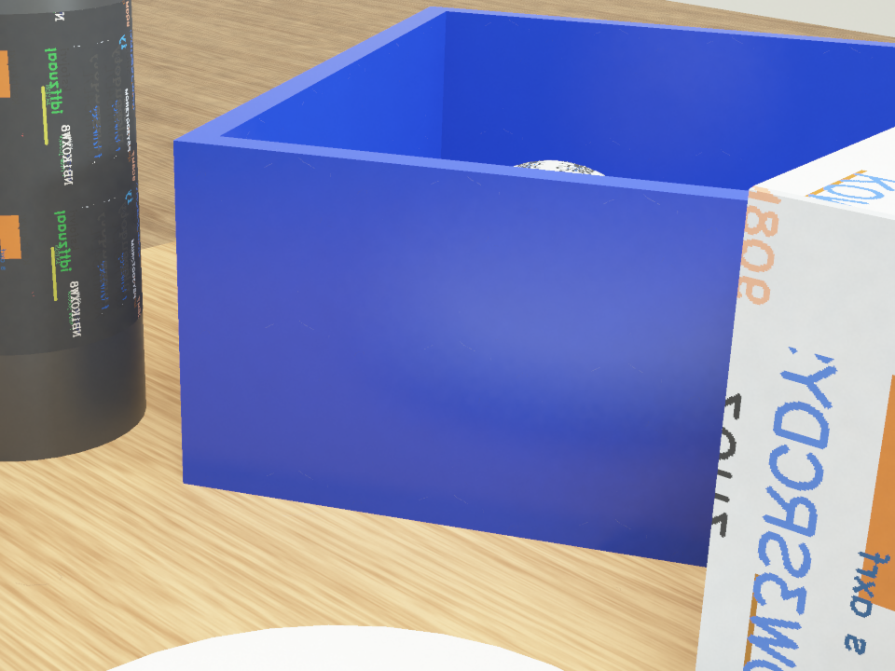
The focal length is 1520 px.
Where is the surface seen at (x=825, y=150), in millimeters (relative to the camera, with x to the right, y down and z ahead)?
(177, -87, 711)

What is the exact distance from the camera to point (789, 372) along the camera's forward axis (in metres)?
0.334

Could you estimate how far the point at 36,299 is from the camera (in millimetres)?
511

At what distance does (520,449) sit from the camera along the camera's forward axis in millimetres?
481

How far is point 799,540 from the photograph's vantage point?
1.128 ft

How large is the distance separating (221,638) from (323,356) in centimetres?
11.5

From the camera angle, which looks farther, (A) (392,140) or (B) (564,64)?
(B) (564,64)

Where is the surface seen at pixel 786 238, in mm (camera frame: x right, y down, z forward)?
(73, -21, 326)

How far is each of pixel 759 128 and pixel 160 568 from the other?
0.383m

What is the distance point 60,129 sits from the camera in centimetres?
49.6

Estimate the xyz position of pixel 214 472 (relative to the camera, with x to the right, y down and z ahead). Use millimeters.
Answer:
(-79, 47, 514)

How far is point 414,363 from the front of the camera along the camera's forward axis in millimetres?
481

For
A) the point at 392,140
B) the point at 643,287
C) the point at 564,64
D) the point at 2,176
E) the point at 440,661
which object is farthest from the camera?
the point at 564,64

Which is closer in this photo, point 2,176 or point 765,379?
point 765,379

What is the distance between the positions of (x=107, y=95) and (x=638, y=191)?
0.186 m

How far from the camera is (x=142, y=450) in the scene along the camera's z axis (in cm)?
54.2

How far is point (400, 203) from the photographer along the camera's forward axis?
463 millimetres

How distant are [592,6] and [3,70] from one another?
543.1 cm

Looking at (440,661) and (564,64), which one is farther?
(564,64)

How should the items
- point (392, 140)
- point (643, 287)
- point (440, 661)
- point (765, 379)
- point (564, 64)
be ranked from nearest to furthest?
point (765, 379) → point (440, 661) → point (643, 287) → point (392, 140) → point (564, 64)

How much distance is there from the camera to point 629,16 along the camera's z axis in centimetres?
554.4

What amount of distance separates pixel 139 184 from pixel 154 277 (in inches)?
100.36

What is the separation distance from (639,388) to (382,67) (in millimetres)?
240
